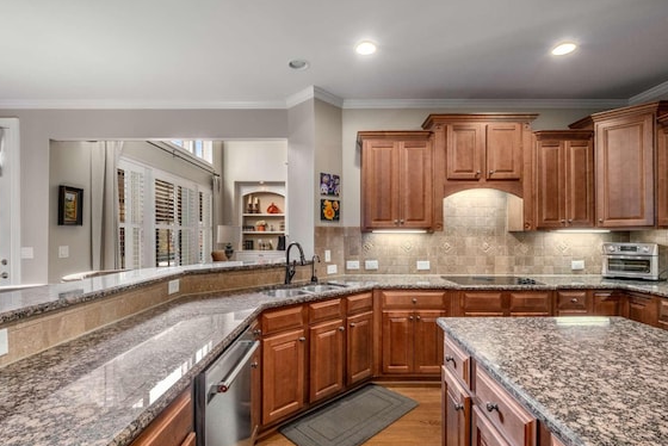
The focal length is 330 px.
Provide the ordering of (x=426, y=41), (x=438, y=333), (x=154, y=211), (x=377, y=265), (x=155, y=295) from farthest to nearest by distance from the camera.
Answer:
1. (x=154, y=211)
2. (x=377, y=265)
3. (x=438, y=333)
4. (x=426, y=41)
5. (x=155, y=295)

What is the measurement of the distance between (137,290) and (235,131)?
2.12 meters

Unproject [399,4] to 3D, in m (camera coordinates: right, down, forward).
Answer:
(0.40, -1.33, 2.04)

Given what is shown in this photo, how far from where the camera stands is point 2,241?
11.2 ft

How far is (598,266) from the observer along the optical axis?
3346mm

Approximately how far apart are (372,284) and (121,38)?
8.71ft

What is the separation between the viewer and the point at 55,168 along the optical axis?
359 centimetres

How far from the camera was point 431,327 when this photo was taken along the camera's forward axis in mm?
2847

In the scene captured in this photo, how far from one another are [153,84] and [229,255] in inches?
159

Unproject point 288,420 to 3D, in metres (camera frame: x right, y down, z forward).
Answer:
(-0.32, 1.39, 2.27)

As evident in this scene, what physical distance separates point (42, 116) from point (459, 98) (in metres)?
4.33

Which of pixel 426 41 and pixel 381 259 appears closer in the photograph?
pixel 426 41

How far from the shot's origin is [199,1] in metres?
2.05

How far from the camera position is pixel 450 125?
10.3 ft

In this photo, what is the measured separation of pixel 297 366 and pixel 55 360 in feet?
4.68

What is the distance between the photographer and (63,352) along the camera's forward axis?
4.13 ft

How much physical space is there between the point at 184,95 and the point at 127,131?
2.44 ft

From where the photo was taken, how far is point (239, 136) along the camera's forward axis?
11.6 feet

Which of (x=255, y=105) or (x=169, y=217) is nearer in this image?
(x=255, y=105)

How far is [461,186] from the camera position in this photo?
3141mm

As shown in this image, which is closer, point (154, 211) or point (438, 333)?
point (438, 333)

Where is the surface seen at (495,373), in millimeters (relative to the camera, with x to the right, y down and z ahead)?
(520, 486, 1026)

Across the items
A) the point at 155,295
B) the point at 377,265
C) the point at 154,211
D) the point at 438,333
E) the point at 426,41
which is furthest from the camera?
the point at 154,211
